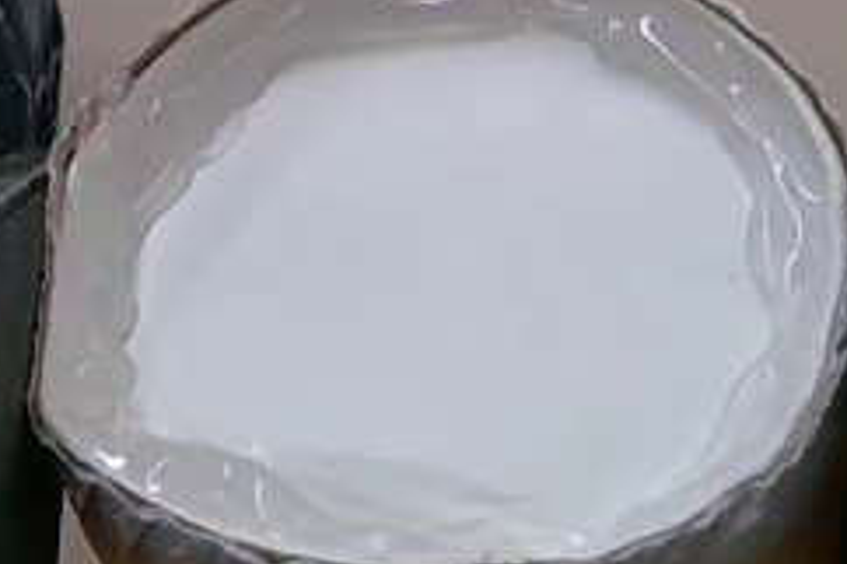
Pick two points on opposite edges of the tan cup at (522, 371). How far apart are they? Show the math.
Actual size ≈ 4.8 cm
Opposite edges: (42, 347), (839, 388)
Apparent size = √((839 - 42)² + (388 - 347)²) = 798 px
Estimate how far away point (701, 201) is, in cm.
9.4
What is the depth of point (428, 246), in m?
0.096
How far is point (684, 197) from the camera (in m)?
0.095
